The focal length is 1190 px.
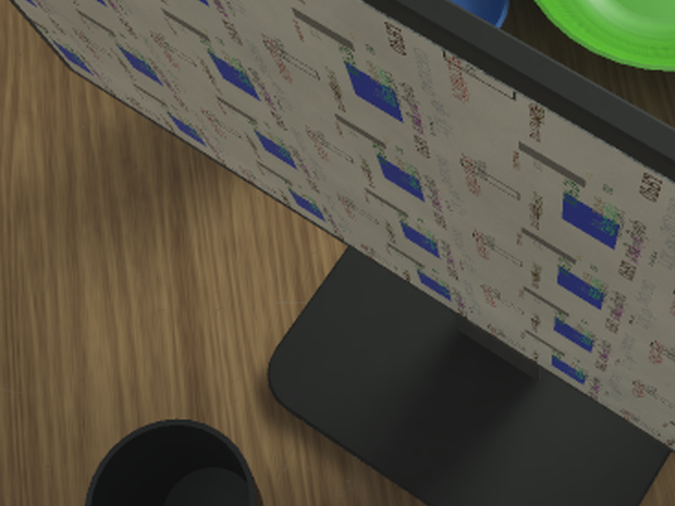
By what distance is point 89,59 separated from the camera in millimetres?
585

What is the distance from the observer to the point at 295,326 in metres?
0.696

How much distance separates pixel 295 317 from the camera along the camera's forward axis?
70.8cm

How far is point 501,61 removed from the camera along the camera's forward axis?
0.868 feet

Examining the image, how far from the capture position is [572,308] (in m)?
0.419

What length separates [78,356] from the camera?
722mm

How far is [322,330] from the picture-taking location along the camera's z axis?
693 millimetres

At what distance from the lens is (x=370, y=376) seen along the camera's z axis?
68.1 centimetres

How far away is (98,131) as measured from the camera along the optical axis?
30.01 inches
